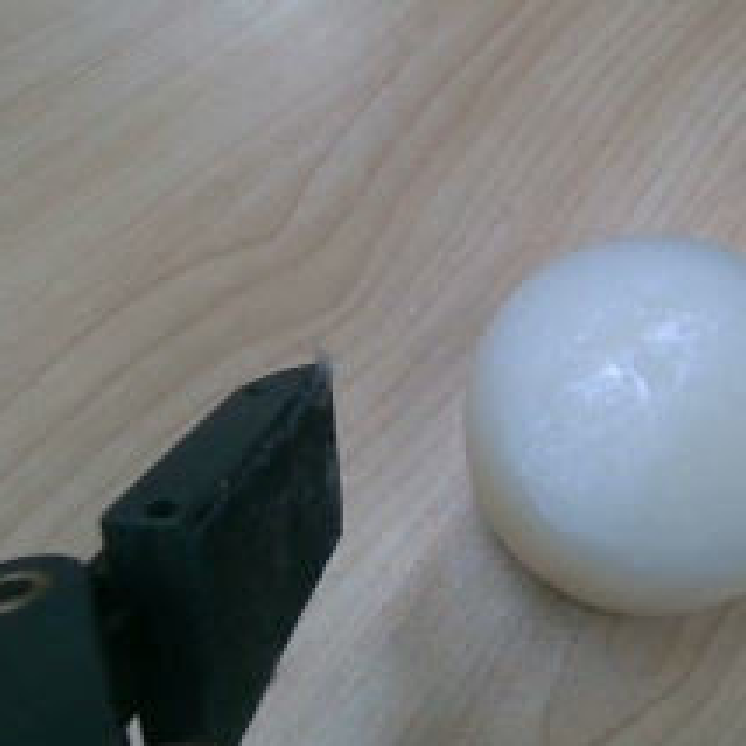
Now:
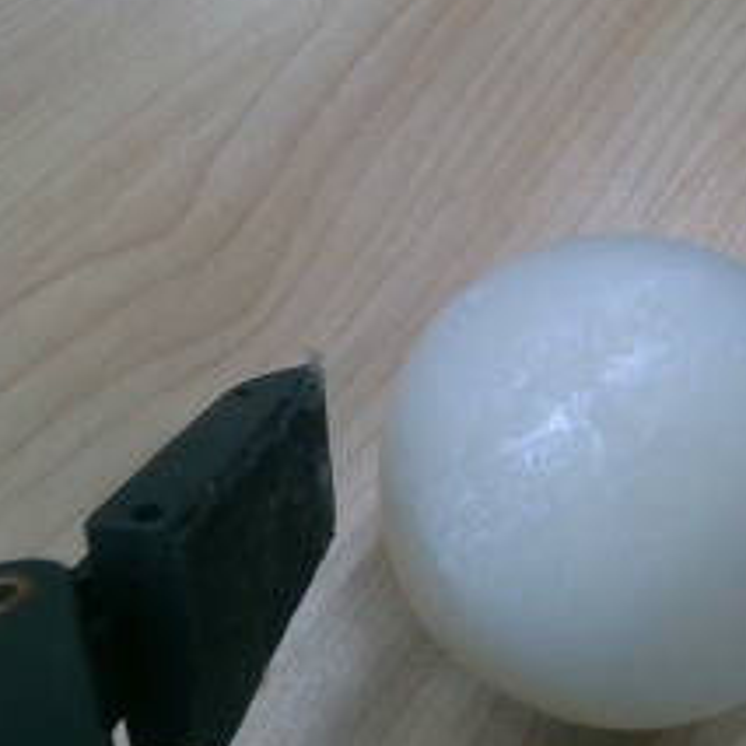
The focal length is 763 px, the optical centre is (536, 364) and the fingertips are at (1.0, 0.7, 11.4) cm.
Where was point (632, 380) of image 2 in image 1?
[666, 340]
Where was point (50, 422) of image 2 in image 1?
[177, 386]
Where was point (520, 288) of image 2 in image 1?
[577, 273]
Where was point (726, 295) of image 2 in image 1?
[739, 280]
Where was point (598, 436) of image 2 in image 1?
[640, 380]
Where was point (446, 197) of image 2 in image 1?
[503, 214]
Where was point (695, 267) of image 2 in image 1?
[714, 259]
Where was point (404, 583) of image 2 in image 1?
[488, 493]
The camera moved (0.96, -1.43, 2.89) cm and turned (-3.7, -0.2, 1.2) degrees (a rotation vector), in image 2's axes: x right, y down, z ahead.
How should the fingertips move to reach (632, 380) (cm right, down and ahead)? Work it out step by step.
Same point in image 1: (666, 340)
Lens distortion: small
With the camera's turn undone = (666, 340) rotated by (3.7, 0.2, -1.2) degrees = (668, 288)
Disparity in y = 288 - 380 = -92 px
Pixels from centre = 288 - 364 = -76 px
Depth = (focal length * move down - pixels from centre * move ahead) / disparity = (763 * (-1.43) - (-76) * 2.89) / (-92) = (-1091.09 - (-219.64)) / (-92) = -871.45 / (-92) = 9.5 cm
Right of the camera = (x - centre x) * depth / focal length = (632 - 536) * 9.5 / 763 = 1.2 cm
Down from the camera = (y - centre y) * depth / focal length = (380 - 364) * 9.5 / 763 = 0.2 cm
From the fingertips = (right, down, depth) - fingertips = (1.2, 0.2, 9.5) - (1.0, 0.7, 11.4) = (0.2, -0.5, -1.9) cm
Is that point where the fingertips would close? maybe
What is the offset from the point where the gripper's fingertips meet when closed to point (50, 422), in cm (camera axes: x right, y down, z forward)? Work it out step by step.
Same point in image 1: (177, 386)
Lens distortion: small
With the camera's turn undone = (177, 386) rotated by (3.7, 0.2, -1.2) degrees = (180, 344)
Disparity in x = 180 - 50 = 130 px
Pixels from centre = 180 - 536 = -356 px
Depth = (focal length * move right - pixels from centre * move ahead) / disparity = (763 * 0.96 - (-356) * 2.89) / 130 = (732.48 - (-1028.84)) / 130 = 1761.32 / 130 = 13.5 cm
Right of the camera = (x - centre x) * depth / focal length = (50 - 536) * 13.5 / 763 = -8.6 cm
Down from the camera = (y - centre y) * depth / focal length = (422 - 364) * 13.5 / 763 = 1.0 cm
From the fingertips = (right, down, depth) - fingertips = (-8.6, 1.0, 13.5) - (1.0, 0.7, 11.4) = (-9.6, 0.3, 2.1) cm
Is that point where the fingertips would close? no
